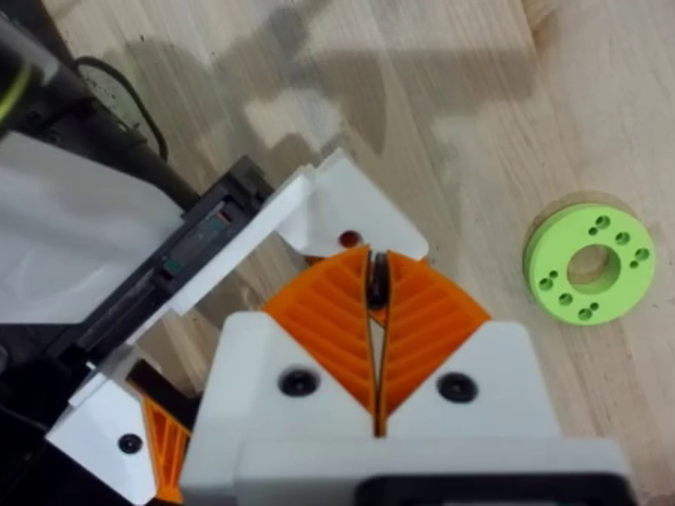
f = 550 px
Input: Not the length, the width: how wide is the green disc at (588, 303), in centimetres? Return JSON.
Output: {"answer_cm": 9.0}
Input: Please tell me the depth of the green disc at (588, 303) as seen from the camera. (Unit: centimetres) Return JSON.
Output: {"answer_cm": 39.2}
